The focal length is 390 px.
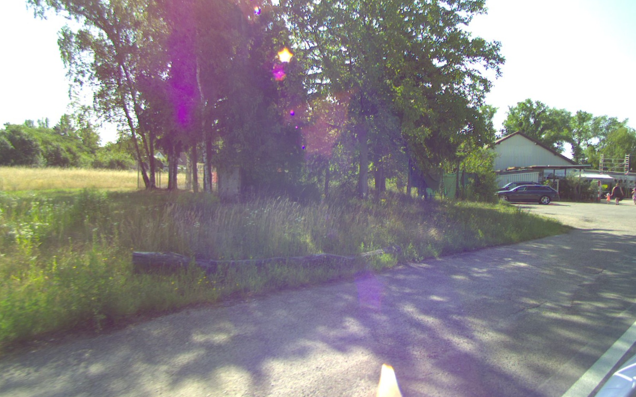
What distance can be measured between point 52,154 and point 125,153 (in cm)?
4965

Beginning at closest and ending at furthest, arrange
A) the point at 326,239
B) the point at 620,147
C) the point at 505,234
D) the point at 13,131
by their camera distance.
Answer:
1. the point at 326,239
2. the point at 505,234
3. the point at 13,131
4. the point at 620,147

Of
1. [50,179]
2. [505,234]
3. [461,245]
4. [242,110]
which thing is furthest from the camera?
[50,179]

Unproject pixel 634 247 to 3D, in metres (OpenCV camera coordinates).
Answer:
(7.54, 1.13, 9.44)

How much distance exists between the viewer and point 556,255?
27.6 feet

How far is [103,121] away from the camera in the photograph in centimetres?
2211

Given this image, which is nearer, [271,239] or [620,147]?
[271,239]

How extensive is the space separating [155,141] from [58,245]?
1749cm

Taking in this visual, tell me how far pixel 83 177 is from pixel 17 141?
4035 cm

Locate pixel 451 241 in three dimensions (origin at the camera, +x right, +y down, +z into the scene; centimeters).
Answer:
(285, 88, 838)

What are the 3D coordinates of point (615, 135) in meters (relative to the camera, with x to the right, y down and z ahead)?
(53.19, -10.87, 69.92)

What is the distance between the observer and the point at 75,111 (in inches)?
928

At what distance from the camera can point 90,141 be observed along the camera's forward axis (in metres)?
25.6

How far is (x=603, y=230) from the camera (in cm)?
1341

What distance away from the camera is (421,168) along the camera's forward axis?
21.2 m

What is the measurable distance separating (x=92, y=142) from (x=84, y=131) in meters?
4.36

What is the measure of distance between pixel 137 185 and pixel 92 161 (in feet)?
186

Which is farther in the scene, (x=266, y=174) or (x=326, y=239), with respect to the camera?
(x=266, y=174)

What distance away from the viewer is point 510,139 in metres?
52.7

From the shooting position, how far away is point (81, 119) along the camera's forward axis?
24530 mm

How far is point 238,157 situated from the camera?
14088mm

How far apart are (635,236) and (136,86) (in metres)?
16.1

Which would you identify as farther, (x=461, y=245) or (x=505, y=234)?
(x=505, y=234)
